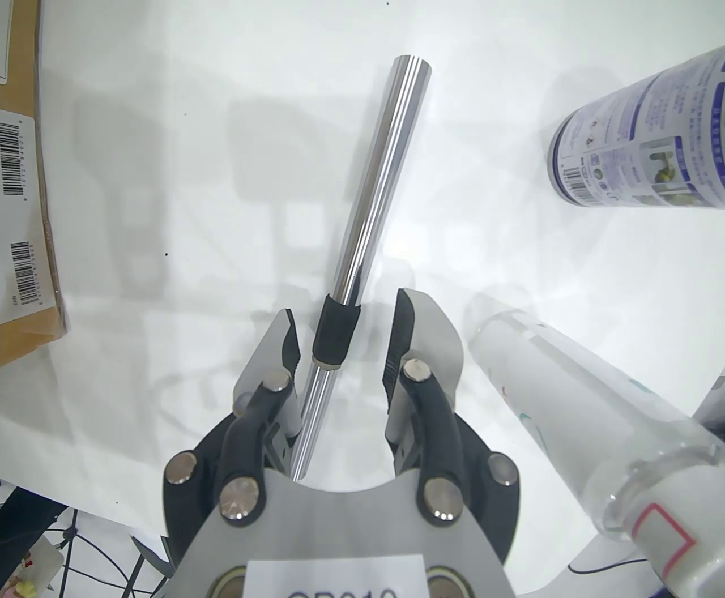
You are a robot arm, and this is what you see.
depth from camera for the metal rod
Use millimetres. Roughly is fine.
It's roughly 123 mm from the lens.
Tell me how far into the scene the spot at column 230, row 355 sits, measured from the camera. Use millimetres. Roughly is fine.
Depth: 165 mm.
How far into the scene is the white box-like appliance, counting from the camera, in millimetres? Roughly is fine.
This photo doesn't show any white box-like appliance.
